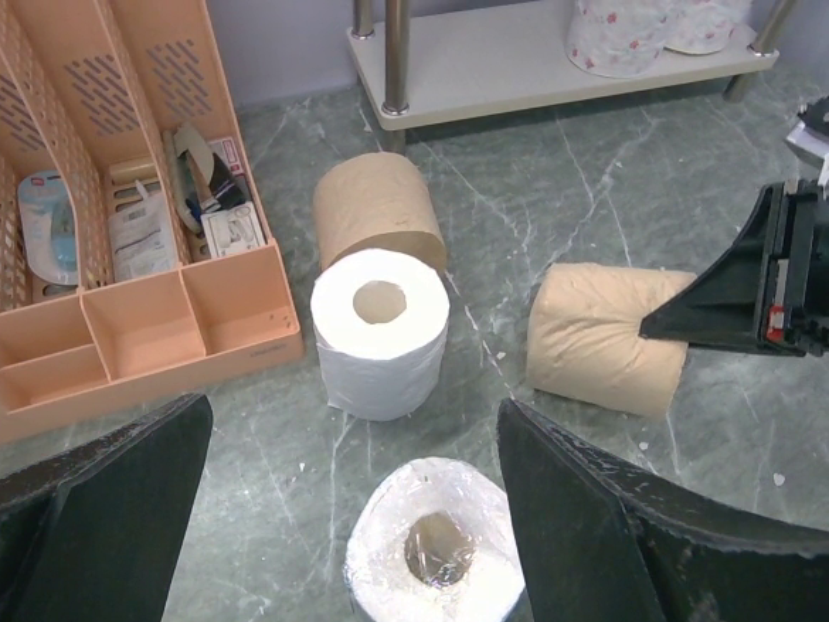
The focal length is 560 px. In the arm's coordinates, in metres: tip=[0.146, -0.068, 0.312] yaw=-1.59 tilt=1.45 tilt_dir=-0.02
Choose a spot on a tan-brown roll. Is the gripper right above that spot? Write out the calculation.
Tan-brown roll: pixel (588, 353)
Going straight down, the gripper lands at: (380, 567)
Offset right in the image ≈ 0.153 m
Offset up in the image ≈ 0.154 m
Image right, in the arm's axes = (cos(yaw), sin(yaw)) = (cos(-1.59), sin(-1.59)) = (-0.019, -1.000)
Image up, in the arm's axes = (-sin(yaw), cos(yaw)) = (1.000, -0.019)
Move = offset right × image right + offset up × image up = 0.153 × (-0.019, -1.000) + 0.154 × (1.000, -0.019) = (0.151, -0.156) m
Target = tip + move = (0.146, -0.068) + (0.151, -0.156) = (0.297, -0.224) m
Distance to move = √(0.151² + (-0.156)²) = 0.217 m
Lined up (within 0.02 m)? 0.217 ≥ 0.02, so no
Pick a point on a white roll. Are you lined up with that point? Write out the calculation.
White roll: pixel (380, 301)
Going straight down, the gripper lands at: (380, 567)
Offset right in the image ≈ 0.000 m
Offset up in the image ≈ 0.201 m
Image right, in the arm's axes = (cos(yaw), sin(yaw)) = (cos(-1.59), sin(-1.59)) = (-0.019, -1.000)
Image up, in the arm's axes = (-sin(yaw), cos(yaw)) = (1.000, -0.019)
Move = offset right × image right + offset up × image up = 0.000 × (-0.019, -1.000) + 0.201 × (1.000, -0.019) = (0.201, -0.004) m
Target = tip + move = (0.146, -0.068) + (0.201, -0.004) = (0.347, -0.072) m
Distance to move = √(0.201² + (-0.004)²) = 0.201 m
Lined up (within 0.02 m)? 0.201 ≥ 0.02, so no
